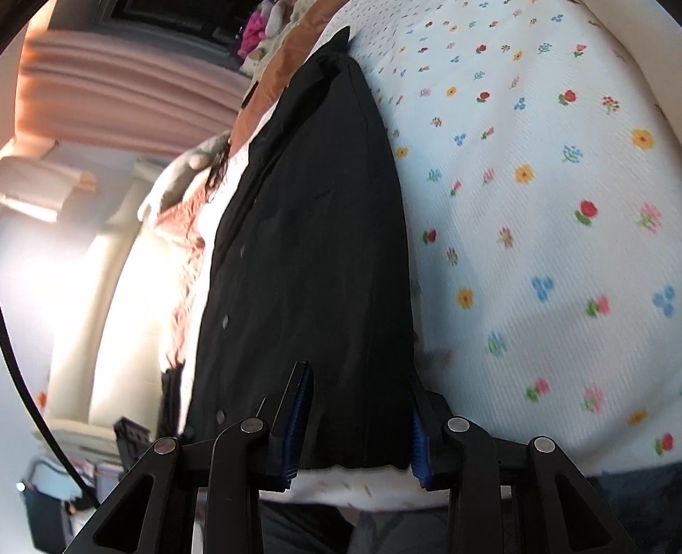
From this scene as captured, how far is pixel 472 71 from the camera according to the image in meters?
0.12

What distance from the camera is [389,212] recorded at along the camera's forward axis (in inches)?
5.51

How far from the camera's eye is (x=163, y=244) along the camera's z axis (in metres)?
1.42

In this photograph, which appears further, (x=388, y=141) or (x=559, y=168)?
(x=388, y=141)

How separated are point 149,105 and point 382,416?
2.03 metres

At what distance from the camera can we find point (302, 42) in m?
0.63

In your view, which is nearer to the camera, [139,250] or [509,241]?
[509,241]

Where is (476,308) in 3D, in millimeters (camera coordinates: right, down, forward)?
(48, 11, 98)

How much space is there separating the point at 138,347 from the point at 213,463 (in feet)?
4.44

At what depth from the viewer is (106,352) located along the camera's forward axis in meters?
0.98

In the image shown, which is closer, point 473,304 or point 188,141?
point 473,304

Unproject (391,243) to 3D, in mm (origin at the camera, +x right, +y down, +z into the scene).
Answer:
(22, -15, 130)

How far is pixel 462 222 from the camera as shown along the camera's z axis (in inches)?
4.39

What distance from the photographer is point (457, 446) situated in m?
0.07

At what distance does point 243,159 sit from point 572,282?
93.7cm

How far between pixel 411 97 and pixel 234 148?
904mm

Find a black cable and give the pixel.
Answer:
(1, 329)

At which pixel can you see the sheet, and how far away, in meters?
(561, 203), 0.075 meters

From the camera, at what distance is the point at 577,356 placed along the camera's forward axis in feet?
0.21
